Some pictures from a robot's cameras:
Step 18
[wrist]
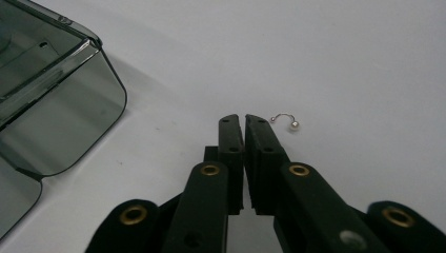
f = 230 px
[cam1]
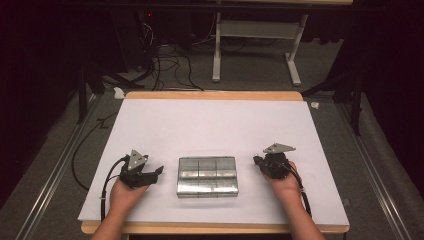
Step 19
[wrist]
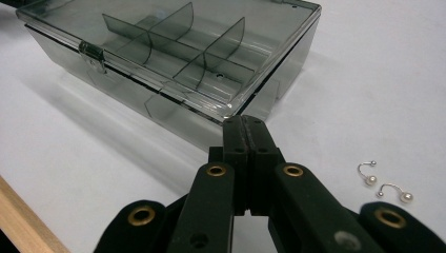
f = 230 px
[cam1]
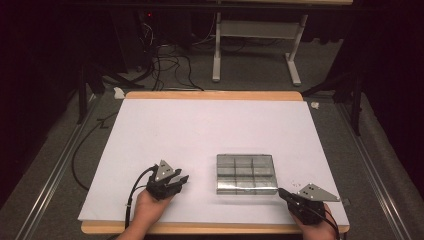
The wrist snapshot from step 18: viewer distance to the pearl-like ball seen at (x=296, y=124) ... 129 mm
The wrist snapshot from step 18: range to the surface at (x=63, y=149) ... 113 mm
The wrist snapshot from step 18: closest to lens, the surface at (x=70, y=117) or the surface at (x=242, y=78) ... the surface at (x=70, y=117)
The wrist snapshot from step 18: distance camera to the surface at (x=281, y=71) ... 152 mm
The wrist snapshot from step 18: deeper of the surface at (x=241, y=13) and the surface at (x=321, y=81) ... the surface at (x=241, y=13)
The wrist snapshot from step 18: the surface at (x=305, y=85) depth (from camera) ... 145 mm
